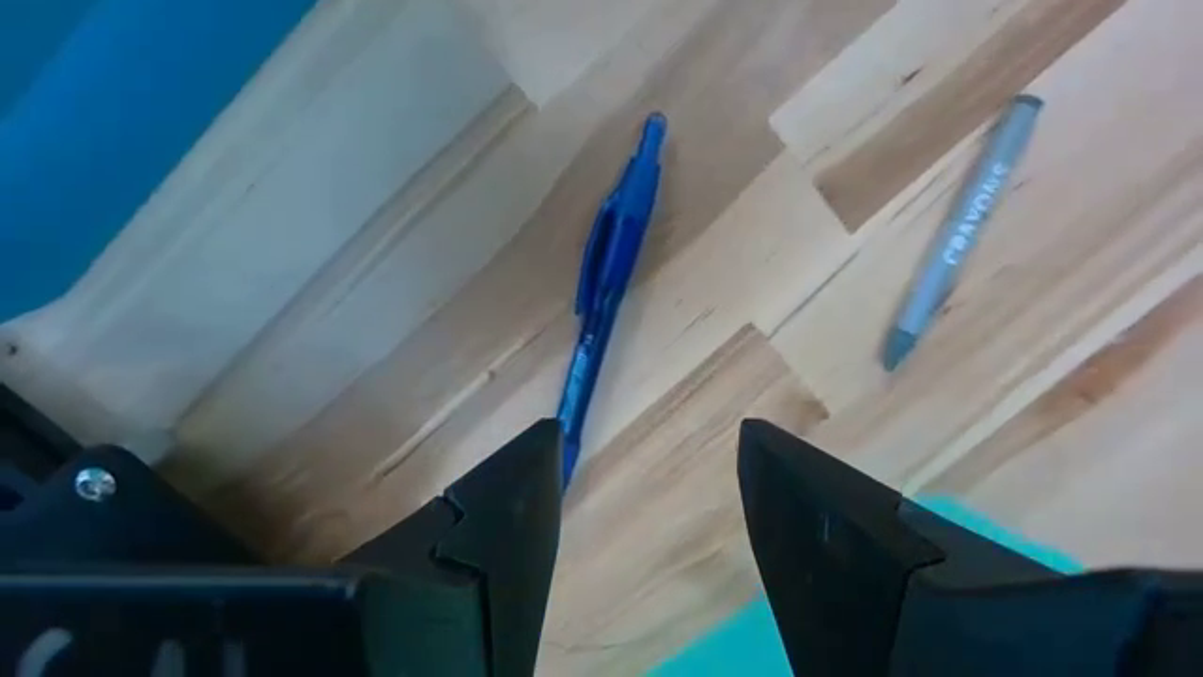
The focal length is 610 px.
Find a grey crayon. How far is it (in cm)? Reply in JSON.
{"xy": [953, 237], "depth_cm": 18.6}
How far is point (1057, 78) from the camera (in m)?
0.178
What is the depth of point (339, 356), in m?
0.185
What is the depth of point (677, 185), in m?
0.179
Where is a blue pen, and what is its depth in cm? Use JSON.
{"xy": [606, 264], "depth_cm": 18.0}
